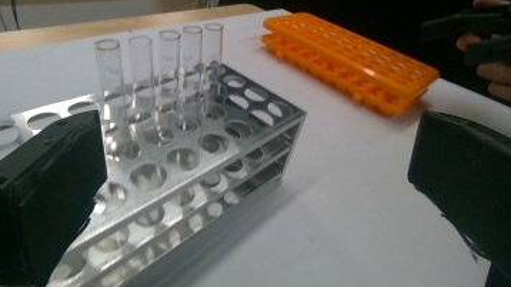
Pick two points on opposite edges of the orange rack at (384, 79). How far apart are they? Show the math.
Real size: about 23.3 cm
Edges: (266, 28), (420, 96)
Size in the image = sqrt((420 - 266)^2 + (96 - 28)^2) = 168 px
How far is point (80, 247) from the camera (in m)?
0.116
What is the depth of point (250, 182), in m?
0.241
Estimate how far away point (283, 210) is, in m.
0.252
